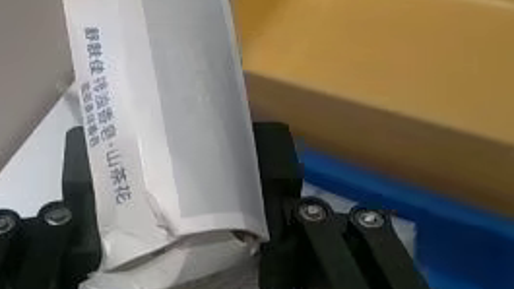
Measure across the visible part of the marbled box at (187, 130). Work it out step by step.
True size ≈ 3.3 cm
Opposite edges: (89, 144), (250, 122)
Apparent size = √((250 − 89)² + (144 − 122)²) = 162 px
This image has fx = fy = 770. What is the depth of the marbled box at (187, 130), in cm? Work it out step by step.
Depth = focal length × true size ÷ apparent size = 770 × 3.3 ÷ 162 = 15.7 cm
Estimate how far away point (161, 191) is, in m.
0.150
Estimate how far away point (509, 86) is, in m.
0.514
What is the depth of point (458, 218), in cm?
38.1
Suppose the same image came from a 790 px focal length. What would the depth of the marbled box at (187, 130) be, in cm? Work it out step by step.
Depth = focal length × true size ÷ apparent size = 790 × 3.3 ÷ 162 = 16.1 cm
